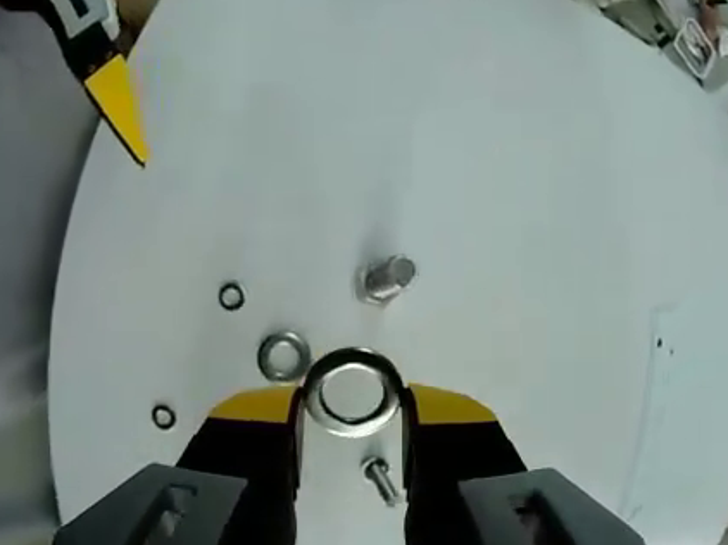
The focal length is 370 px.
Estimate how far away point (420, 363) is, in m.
0.238
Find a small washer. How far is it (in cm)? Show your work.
Position in the image: (282, 340)
Opposite edges: (257, 357), (309, 357)
Apparent size = 309 − 257 = 52 px
Real size ≈ 3.4 cm
Distance from the camera = focal length × real size / apparent size = 370 × 3.4 / 52 = 24.2 cm
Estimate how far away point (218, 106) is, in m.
0.267
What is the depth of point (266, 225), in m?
0.249
